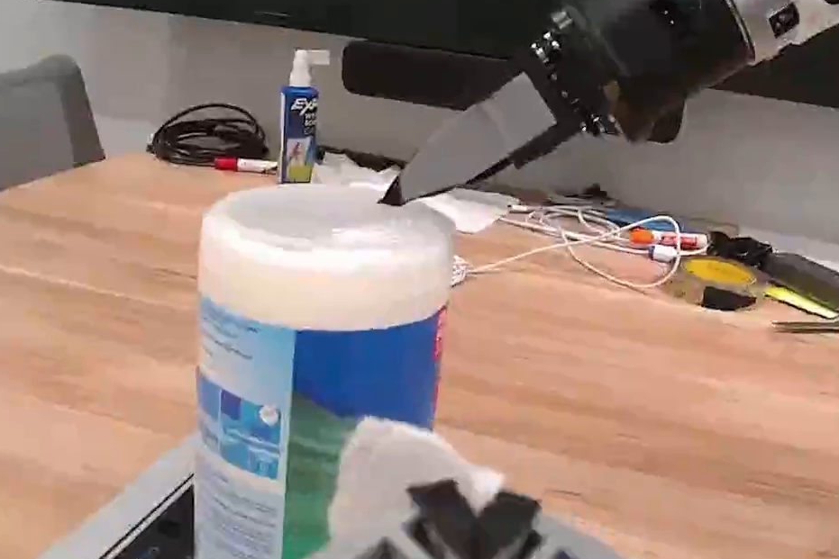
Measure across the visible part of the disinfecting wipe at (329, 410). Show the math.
True size ≈ 9.8 cm
Edges: (198, 408), (434, 412)
Size in pixels = √((434 - 198)² + (412 - 408)²) = 236 px
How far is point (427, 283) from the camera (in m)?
0.346
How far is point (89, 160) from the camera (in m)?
1.261
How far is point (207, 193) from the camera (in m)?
1.150
